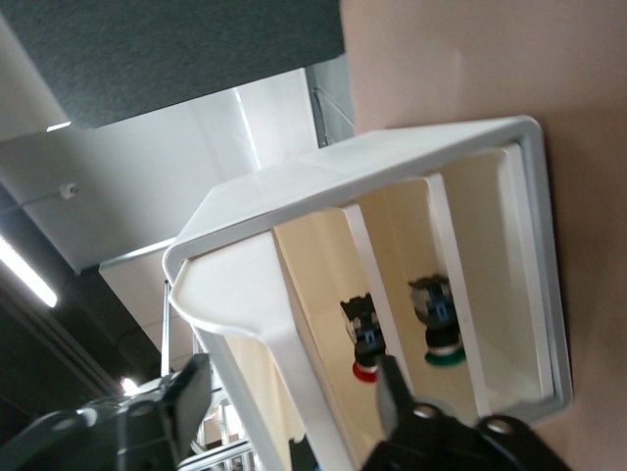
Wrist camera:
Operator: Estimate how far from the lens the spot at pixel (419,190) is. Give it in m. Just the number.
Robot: 0.311
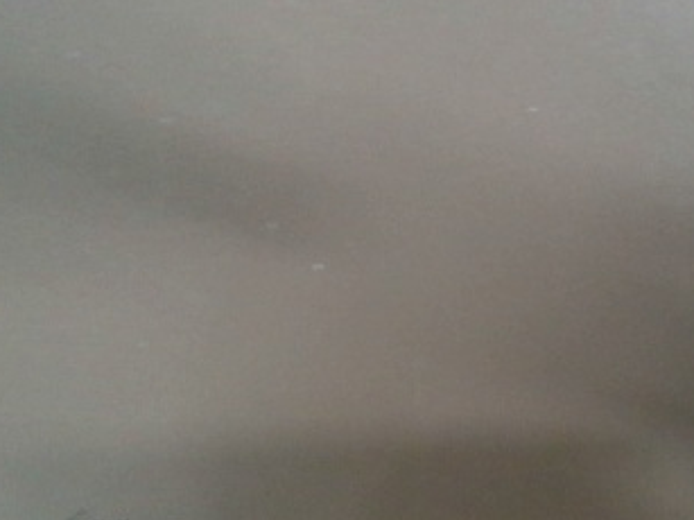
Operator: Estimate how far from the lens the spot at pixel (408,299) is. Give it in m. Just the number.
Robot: 0.374
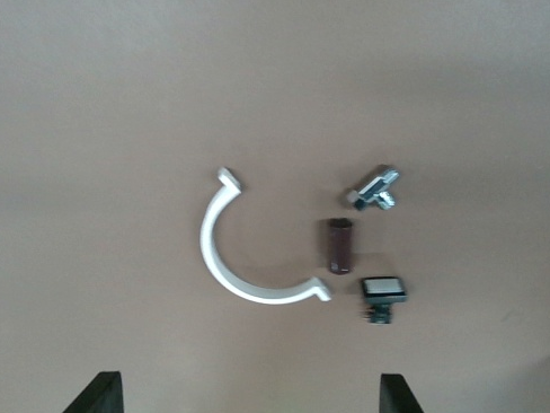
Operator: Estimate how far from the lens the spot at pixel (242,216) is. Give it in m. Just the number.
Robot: 0.512
